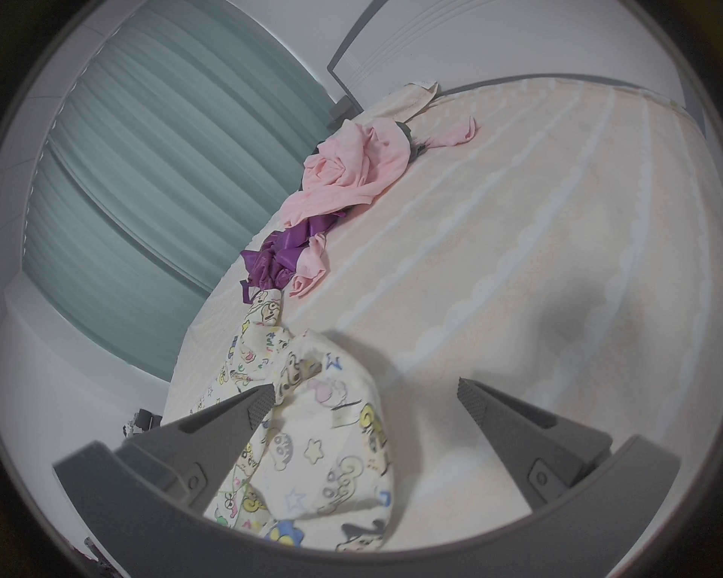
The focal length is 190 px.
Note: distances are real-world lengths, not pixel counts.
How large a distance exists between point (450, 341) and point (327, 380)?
0.101 m

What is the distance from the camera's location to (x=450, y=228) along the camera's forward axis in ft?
0.591

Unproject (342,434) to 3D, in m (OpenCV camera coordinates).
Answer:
(-0.014, 0.109, 0.125)

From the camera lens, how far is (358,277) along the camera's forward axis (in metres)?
0.228

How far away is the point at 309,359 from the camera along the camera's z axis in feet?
0.540

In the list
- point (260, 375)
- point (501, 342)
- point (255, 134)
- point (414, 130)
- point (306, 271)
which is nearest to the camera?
point (501, 342)

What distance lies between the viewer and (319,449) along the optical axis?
129 millimetres

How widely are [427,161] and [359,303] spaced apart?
0.274 meters

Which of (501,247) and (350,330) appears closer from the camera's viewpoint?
(501,247)

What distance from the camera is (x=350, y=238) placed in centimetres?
29.3

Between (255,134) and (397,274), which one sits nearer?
(397,274)

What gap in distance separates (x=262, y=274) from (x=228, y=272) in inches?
35.43

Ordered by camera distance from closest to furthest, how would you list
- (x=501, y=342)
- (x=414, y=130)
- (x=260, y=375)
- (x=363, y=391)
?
(x=501, y=342)
(x=363, y=391)
(x=260, y=375)
(x=414, y=130)

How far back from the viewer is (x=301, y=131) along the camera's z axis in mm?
1146

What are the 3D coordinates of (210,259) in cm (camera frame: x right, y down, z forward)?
(-115.1, -23.3, 126.1)

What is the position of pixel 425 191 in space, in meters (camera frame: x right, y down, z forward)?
(0.088, -0.133, 0.241)

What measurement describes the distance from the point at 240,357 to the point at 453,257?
306 millimetres

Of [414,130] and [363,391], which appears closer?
[363,391]

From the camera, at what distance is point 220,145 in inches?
36.50

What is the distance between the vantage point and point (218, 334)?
488mm

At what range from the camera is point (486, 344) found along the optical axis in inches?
4.30

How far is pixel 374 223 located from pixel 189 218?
1.530 meters

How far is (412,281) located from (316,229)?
23.6 cm
